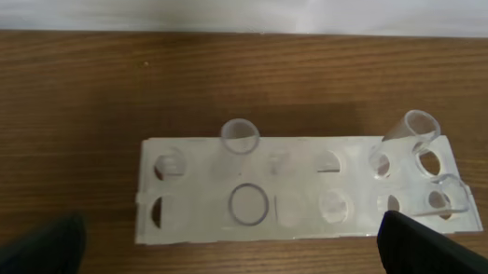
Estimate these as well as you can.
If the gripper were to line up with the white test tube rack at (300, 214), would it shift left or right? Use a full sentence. In the photo, the white test tube rack is found to the right of the gripper.
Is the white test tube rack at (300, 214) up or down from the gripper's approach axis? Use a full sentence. For pointing at the white test tube rack at (300, 214), the required vertical shift in the gripper frame is down.
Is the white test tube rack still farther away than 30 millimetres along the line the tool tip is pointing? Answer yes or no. yes
